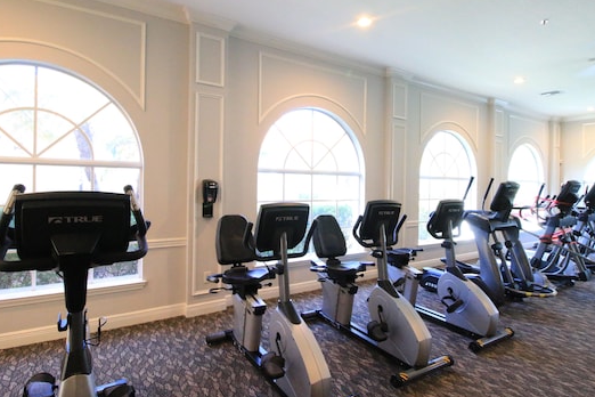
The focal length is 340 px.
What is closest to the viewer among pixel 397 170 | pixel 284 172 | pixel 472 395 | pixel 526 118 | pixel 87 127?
pixel 472 395

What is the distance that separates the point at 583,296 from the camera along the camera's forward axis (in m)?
4.33

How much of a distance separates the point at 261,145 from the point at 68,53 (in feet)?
6.57

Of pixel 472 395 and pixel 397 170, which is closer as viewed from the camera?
pixel 472 395

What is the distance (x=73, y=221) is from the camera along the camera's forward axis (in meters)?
1.62

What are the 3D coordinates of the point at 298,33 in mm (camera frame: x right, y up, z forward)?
(12, 1921, 3929)

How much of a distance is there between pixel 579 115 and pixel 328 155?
6961 mm

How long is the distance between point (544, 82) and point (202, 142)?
5508 mm

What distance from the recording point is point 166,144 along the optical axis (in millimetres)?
3539

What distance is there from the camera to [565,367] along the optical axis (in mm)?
2628

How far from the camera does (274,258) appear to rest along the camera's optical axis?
2403mm

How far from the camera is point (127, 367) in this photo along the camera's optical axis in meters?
2.67

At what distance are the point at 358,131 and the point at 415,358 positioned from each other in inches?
127

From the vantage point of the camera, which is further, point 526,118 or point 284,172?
point 526,118

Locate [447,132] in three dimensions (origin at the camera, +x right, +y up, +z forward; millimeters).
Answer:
(2729, 1193, 6037)

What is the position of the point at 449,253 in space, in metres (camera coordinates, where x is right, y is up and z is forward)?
(1.52, -0.55, 3.33)

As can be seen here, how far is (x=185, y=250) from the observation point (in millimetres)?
3642

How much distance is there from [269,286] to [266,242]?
77.0 inches

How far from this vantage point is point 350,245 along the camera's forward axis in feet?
16.6

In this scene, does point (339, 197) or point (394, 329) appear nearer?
point (394, 329)

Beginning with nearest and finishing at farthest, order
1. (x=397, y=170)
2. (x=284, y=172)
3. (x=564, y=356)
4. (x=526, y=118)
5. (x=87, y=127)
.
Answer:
(x=564, y=356) < (x=87, y=127) < (x=284, y=172) < (x=397, y=170) < (x=526, y=118)

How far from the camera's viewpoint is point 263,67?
4.08 metres

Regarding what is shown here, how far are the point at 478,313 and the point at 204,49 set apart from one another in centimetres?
375
